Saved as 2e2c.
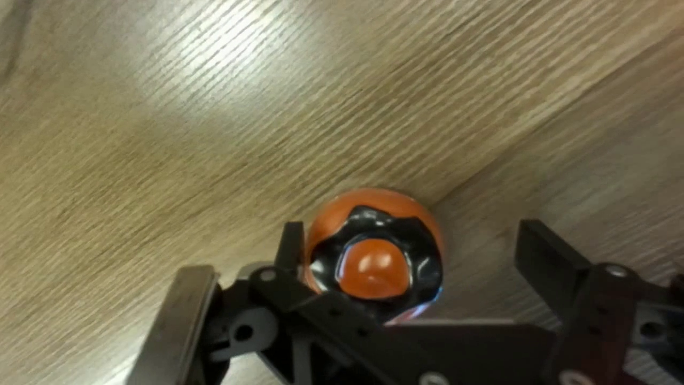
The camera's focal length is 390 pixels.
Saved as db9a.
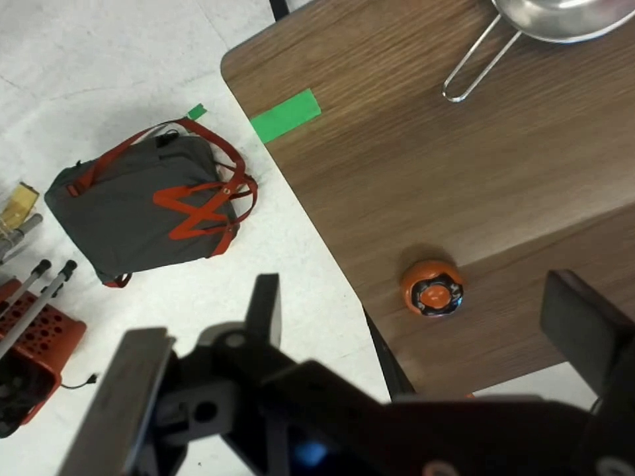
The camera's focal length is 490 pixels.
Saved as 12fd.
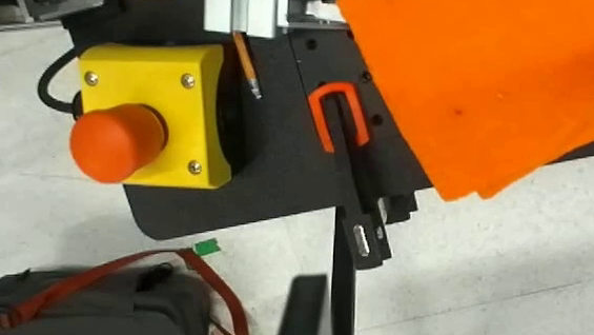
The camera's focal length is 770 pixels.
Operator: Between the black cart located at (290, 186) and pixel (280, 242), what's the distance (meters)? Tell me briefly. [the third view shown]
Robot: Just about 0.738 m.
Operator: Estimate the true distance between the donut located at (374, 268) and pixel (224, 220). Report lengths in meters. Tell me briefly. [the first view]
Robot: Close to 0.094 m.
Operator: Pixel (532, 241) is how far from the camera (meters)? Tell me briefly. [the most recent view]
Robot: I'd say 1.126 m.
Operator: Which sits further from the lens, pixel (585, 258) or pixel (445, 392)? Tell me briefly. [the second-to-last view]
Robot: Looks like pixel (445, 392).
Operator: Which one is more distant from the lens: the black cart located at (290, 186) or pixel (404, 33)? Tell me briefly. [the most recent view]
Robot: The black cart located at (290, 186), I'd say.
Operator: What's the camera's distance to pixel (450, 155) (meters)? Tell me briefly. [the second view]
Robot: 0.435 m or so.
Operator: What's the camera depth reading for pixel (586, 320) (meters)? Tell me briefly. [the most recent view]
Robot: About 1.126 m from the camera.
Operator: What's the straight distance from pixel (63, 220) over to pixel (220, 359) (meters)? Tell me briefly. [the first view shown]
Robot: About 0.158 m, straight-line.
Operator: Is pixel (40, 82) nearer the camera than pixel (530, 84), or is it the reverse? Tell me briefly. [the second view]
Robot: Pixel (530, 84), I think.
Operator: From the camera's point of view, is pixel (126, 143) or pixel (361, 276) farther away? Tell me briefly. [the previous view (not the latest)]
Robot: Looks like pixel (126, 143).
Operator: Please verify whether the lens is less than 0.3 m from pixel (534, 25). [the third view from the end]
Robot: yes
